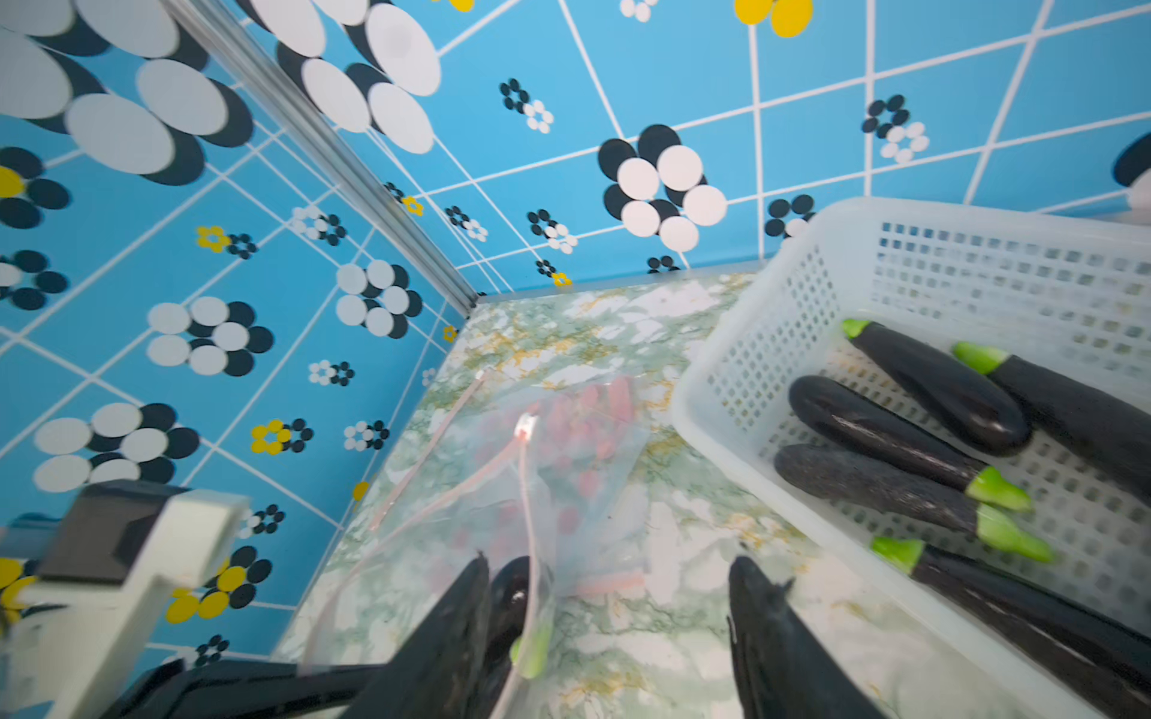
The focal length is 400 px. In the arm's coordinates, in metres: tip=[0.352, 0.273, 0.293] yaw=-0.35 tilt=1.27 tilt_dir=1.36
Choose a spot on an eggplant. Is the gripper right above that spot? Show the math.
Eggplant: pixel (965, 400)
Spot straight below the gripper: (772, 710)
Gap right in the picture ≈ 0.189 m
Gap up in the picture ≈ 0.155 m
Picture right, in the arm's axes = (cos(yaw), sin(yaw)) = (cos(-0.35), sin(-0.35)) = (0.939, -0.343)
Picture up, in the arm's axes = (-sin(yaw), cos(yaw)) = (0.343, 0.939)
Move = gap right × picture right + gap up × picture up = 0.189 × (0.939, -0.343) + 0.155 × (0.343, 0.939) = (0.231, 0.081) m
New position = tip + move = (0.352, 0.273) + (0.231, 0.081) = (0.583, 0.354) m
Length of the move = √(0.231² + 0.081²) = 0.245 m
Lined up (within 0.02 m)? 0.245 ≥ 0.02, so no
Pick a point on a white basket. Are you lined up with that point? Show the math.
White basket: pixel (1037, 286)
Spot straight below the gripper: (772, 710)
Gap right in the picture ≈ 0.270 m
Gap up in the picture ≈ 0.222 m
Picture right, in the arm's axes = (cos(yaw), sin(yaw)) = (cos(-0.35), sin(-0.35)) = (0.939, -0.343)
Picture up, in the arm's axes = (-sin(yaw), cos(yaw)) = (0.343, 0.939)
Move = gap right × picture right + gap up × picture up = 0.270 × (0.939, -0.343) + 0.222 × (0.343, 0.939) = (0.330, 0.116) m
New position = tip + move = (0.352, 0.273) + (0.330, 0.116) = (0.682, 0.389) m
Length of the move = √(0.330² + 0.116²) = 0.350 m
Lined up (within 0.02 m)? 0.350 ≥ 0.02, so no
